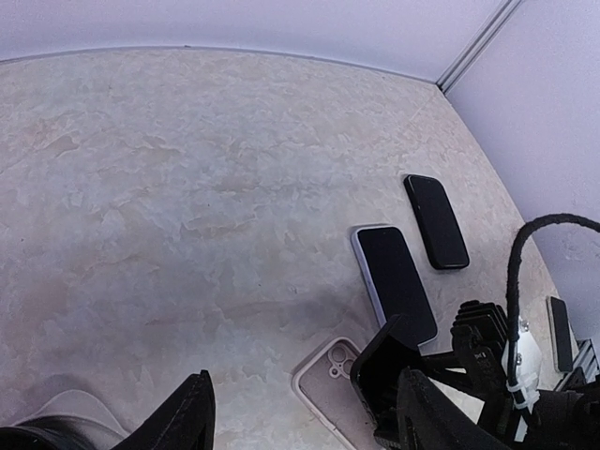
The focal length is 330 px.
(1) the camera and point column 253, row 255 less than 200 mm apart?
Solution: no
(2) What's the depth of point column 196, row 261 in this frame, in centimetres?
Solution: 30 cm
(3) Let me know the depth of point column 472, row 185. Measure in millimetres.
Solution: 560 mm
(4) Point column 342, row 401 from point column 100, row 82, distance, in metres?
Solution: 0.48 m
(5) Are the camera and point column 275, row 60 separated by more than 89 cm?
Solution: no
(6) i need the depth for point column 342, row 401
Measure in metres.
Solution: 0.28 m
